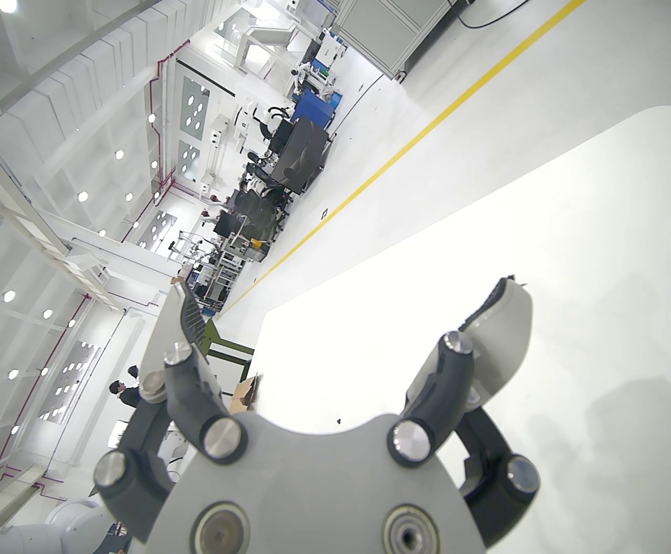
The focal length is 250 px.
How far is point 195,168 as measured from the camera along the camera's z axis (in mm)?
6503

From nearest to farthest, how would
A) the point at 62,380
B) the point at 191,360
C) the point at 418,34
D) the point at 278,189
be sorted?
the point at 191,360 < the point at 418,34 < the point at 278,189 < the point at 62,380

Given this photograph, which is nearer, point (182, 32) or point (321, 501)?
point (321, 501)

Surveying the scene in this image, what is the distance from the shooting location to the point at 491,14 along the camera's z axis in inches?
64.32

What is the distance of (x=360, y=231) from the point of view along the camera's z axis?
2.016m

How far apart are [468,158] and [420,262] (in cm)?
122.9

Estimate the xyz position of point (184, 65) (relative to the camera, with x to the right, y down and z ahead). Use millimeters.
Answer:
(-3433, -4756, 5626)

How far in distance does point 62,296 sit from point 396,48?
7.999 metres

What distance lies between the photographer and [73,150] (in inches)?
156.99

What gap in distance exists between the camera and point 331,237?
248.7cm

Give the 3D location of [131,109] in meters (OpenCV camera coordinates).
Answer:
(-4.291, -3.384, 5.128)

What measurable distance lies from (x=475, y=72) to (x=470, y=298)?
1989mm

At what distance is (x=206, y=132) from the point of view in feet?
20.433

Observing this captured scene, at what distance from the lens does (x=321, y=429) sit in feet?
1.336

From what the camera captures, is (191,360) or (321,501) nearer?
(321,501)

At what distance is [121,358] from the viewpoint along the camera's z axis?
18.305 feet

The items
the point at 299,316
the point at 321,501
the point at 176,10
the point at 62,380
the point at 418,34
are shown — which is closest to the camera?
the point at 321,501

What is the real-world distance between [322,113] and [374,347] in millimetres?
4108

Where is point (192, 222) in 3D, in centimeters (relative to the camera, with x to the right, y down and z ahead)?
(-344.8, -108.0, 627.3)

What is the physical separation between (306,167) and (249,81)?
415.6 centimetres

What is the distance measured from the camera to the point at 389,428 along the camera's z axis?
0.057 m

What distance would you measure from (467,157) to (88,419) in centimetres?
773.8

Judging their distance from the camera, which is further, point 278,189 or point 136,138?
point 136,138
